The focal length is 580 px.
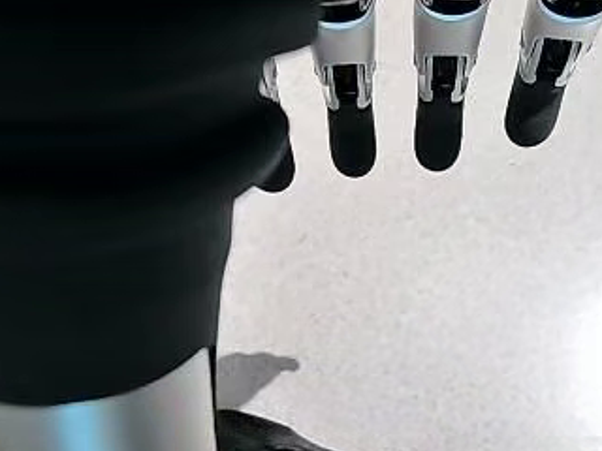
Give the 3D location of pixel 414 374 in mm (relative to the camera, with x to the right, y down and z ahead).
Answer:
(113, 151, 559)

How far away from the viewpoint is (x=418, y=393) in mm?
552

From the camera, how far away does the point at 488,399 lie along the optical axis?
0.53m

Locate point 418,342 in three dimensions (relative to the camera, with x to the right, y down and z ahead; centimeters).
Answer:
(11.9, 12.1, 56.9)

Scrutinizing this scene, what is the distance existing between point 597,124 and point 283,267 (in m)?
0.37

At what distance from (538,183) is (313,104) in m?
0.27

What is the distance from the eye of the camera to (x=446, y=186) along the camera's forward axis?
615 millimetres

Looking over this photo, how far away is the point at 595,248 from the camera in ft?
1.79

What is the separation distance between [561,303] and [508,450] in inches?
6.08

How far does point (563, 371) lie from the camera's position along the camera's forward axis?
51.8 cm

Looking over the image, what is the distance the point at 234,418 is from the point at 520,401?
29.1cm

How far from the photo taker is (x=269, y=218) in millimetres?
666

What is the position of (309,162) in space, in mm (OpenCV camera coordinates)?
(12, -69, 675)

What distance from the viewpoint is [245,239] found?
2.188 feet

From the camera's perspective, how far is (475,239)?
1.925 ft

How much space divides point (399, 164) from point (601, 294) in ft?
0.84

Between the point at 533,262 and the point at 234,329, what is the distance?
325 mm

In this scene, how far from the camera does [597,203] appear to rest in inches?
22.03
